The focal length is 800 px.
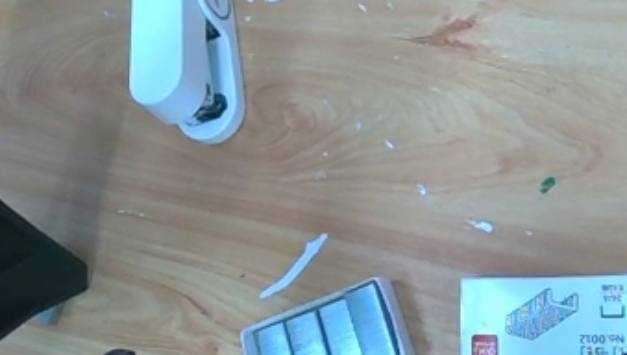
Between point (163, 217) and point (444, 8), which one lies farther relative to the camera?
point (163, 217)

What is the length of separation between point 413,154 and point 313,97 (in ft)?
0.15

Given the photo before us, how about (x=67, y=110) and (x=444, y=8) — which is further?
(x=67, y=110)

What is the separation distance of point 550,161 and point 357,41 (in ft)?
0.28

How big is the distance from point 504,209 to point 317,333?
0.08 metres

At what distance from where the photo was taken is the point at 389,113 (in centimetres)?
29.0

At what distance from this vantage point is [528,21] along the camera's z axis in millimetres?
274

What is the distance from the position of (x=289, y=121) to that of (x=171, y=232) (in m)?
0.07

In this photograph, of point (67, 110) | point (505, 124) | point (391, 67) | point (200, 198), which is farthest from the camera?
point (67, 110)

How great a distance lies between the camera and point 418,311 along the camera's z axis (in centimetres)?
26.8

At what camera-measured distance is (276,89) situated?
0.31 meters

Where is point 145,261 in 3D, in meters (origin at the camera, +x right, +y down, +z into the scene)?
(-0.065, 0.034, 0.322)

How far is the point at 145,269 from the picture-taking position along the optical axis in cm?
32.1

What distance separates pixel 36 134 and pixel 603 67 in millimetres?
238

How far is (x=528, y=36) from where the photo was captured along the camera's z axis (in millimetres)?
273

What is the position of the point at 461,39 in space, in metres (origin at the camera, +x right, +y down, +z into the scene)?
(0.053, -0.048, 0.284)

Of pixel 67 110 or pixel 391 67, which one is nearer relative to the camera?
pixel 391 67

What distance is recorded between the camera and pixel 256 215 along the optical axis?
0.999 ft

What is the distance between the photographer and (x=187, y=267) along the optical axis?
1.026ft

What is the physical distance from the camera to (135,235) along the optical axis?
1.073 feet

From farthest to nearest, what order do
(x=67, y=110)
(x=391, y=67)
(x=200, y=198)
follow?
(x=67, y=110), (x=200, y=198), (x=391, y=67)

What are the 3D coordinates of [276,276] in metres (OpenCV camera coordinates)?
(-0.013, 0.037, 0.295)

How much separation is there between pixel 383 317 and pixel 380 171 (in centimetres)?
5.5
